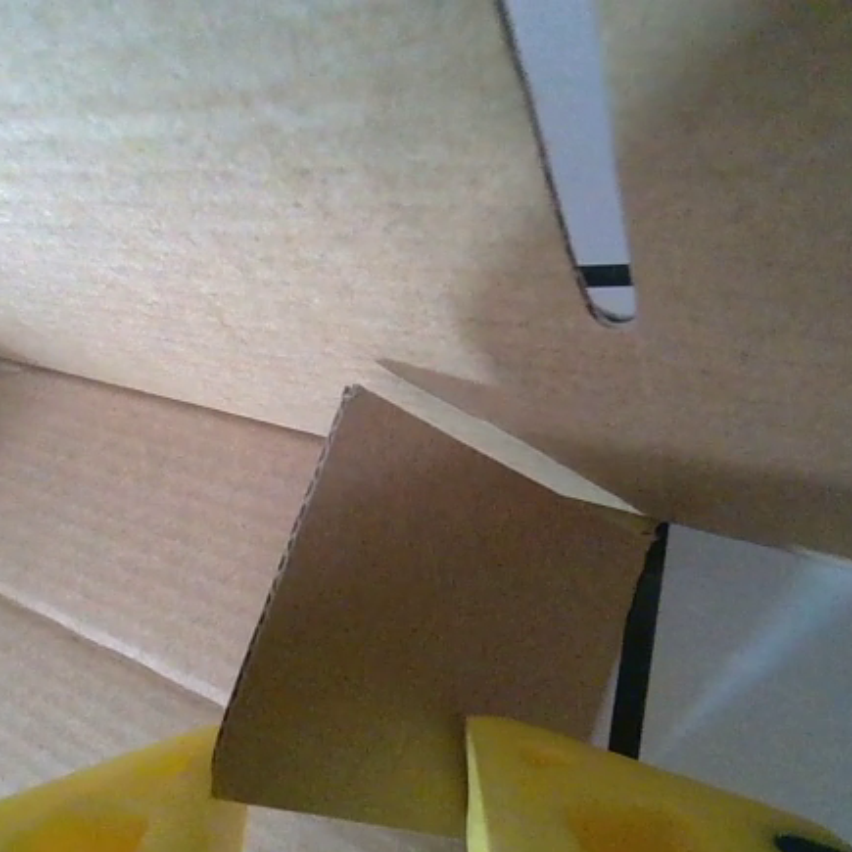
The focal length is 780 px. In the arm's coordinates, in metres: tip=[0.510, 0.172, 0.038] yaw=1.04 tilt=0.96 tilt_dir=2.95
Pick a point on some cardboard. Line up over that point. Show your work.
Cardboard: pixel (443, 592)
Going straight down, the gripper lands at: (349, 763)
Error right in the picture ≈ 0.015 m
Error up in the picture ≈ 0.018 m
Picture right, in the arm's axes = (cos(yaw), sin(yaw)) = (cos(1.04), sin(1.04)) = (0.506, 0.862)
Picture up, in the arm's axes = (-sin(yaw), cos(yaw)) = (-0.862, 0.506)
Move = error right × picture right + error up × picture up = 0.015 × (0.506, 0.862) + 0.018 × (-0.862, 0.506) = (-0.008, 0.022) m
New position = tip + move = (0.510, 0.172) + (-0.008, 0.022) = (0.502, 0.194) m
Length of the move = √((-0.008)² + 0.022²) = 0.023 m
Already lined up (within 0.02 m)? 0.023 ≥ 0.02, so no
